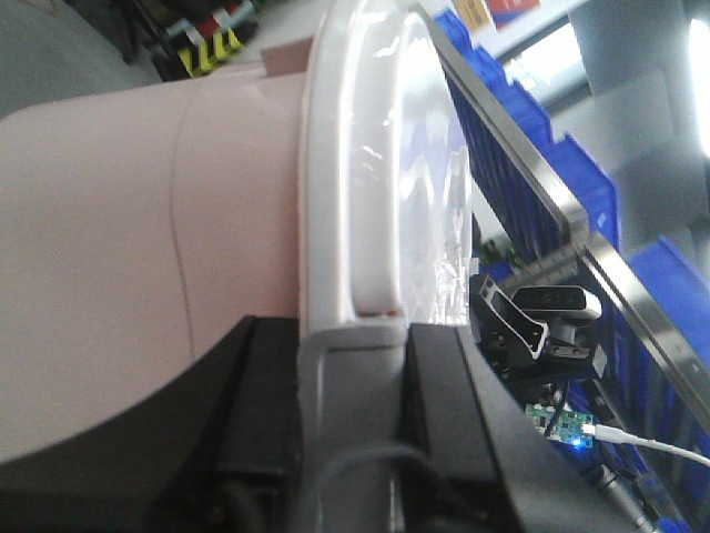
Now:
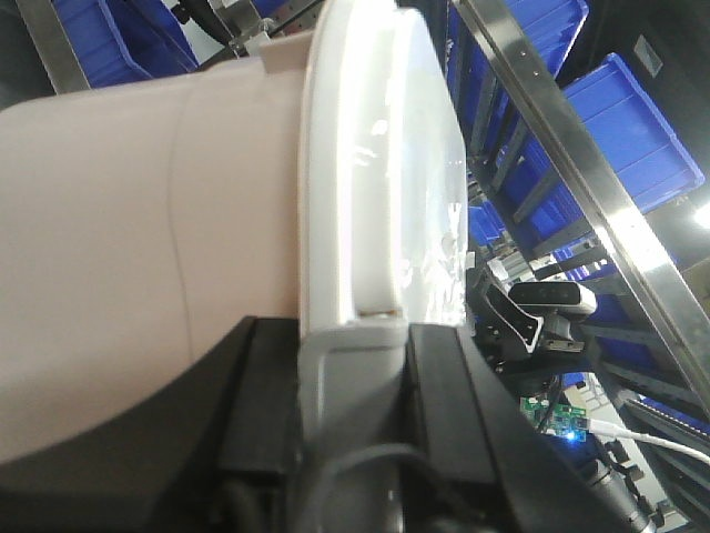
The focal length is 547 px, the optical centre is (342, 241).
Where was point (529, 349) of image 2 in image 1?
[535, 355]
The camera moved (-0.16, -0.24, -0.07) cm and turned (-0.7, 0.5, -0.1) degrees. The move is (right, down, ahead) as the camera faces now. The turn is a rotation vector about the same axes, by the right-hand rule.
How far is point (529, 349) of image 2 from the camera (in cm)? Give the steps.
Same point in image 1: (535, 355)
Lens distortion: small
Without the rotation = (535, 355) rotated by (0.7, -0.5, 0.1) degrees = (529, 348)
Shift in y = 348 - 349 = -1 px, too small to triangulate
Depth by eye ≈ 40.4 cm
